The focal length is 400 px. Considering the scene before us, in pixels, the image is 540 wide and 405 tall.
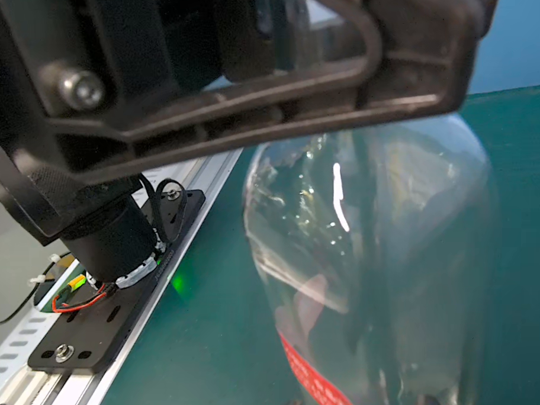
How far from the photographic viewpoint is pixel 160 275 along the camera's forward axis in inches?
16.06

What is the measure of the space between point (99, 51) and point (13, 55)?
1.3 cm

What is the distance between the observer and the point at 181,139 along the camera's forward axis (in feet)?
0.269

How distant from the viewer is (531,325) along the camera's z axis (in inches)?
9.41

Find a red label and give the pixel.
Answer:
(327,391)

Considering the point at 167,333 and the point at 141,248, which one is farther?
the point at 141,248

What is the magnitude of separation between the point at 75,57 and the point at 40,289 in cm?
42.9

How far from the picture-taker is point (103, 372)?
1.134 feet

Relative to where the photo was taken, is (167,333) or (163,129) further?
(167,333)

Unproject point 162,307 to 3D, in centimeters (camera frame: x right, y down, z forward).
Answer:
(-8.8, 8.5, 37.6)

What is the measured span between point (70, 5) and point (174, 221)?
380mm

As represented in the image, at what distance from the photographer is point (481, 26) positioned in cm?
4.8

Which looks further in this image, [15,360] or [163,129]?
[15,360]

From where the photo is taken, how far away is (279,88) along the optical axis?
0.220ft

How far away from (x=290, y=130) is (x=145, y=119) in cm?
2.9

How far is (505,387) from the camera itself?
0.219 m

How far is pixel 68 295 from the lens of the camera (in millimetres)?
423

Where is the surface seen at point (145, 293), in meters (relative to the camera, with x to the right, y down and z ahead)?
(-0.105, 0.075, 0.386)
